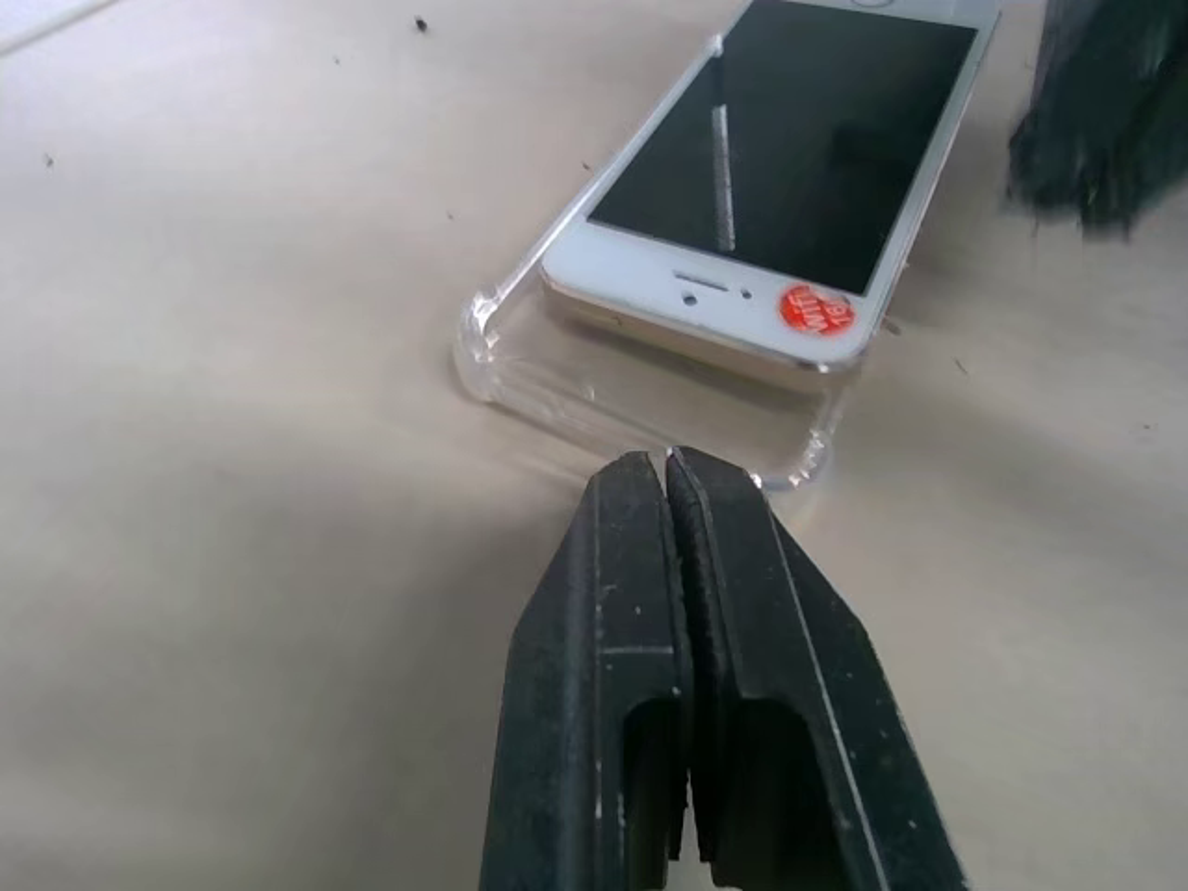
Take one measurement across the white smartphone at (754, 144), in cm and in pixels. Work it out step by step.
Actual size ≈ 5.4 cm
Opposite edges: (657, 107), (923, 211)
Size in the image = √((923 - 657)² + (211 - 107)²) = 286 px
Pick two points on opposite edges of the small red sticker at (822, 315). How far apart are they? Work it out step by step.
Actual size ≈ 1.1 cm
Opposite edges: (783, 300), (850, 326)
Size in the image = √((850 - 783)² + (326 - 300)²) = 72 px
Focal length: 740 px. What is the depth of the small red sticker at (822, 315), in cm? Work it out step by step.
Distance from the camera = focal length × actual size / size in the image = 740 × 1.1 / 72 = 11.3 cm
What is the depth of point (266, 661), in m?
0.09
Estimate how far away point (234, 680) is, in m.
0.09
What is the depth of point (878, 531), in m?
0.10
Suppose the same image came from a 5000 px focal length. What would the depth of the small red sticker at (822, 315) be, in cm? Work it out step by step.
Distance from the camera = focal length × actual size / size in the image = 5000 × 1.1 / 72 = 76.4 cm
